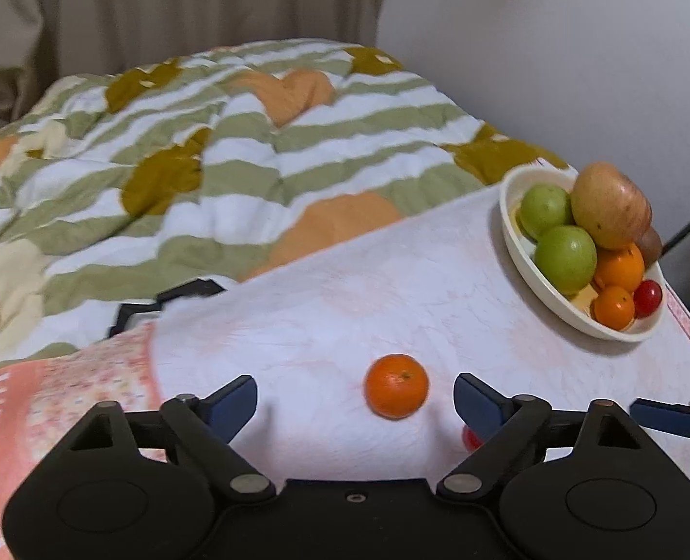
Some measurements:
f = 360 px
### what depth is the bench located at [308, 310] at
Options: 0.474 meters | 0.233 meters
0.233 meters

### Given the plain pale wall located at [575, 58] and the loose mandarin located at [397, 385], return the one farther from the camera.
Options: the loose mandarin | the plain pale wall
the plain pale wall

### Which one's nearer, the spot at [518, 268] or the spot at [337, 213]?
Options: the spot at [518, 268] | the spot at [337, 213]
the spot at [518, 268]

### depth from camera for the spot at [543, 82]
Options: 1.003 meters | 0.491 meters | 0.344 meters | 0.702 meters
0.702 meters

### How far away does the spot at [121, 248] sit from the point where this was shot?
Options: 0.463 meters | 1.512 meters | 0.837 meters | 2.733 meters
0.463 meters

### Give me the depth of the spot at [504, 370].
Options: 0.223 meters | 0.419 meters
0.223 meters

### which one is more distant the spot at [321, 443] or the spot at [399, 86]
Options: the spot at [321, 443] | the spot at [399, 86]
the spot at [399, 86]

